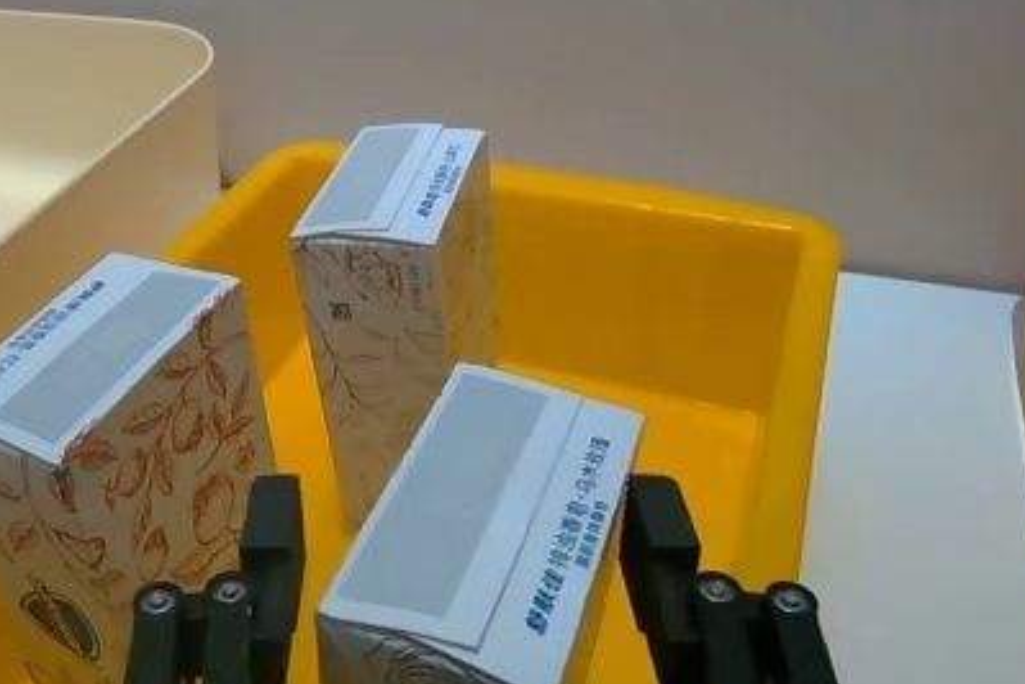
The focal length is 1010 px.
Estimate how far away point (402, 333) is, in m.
0.24
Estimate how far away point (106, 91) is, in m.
0.44
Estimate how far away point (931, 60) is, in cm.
34.5
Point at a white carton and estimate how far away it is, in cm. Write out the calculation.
Pixel: (461, 610)
Edges: (358, 538), (600, 601)
Apparent size = sqrt((600 - 358)^2 + (601 - 538)^2) = 250 px
Real size: about 3.7 cm
Distance from the camera = focal length * real size / apparent size = 1010 * 3.7 / 250 = 14.9 cm
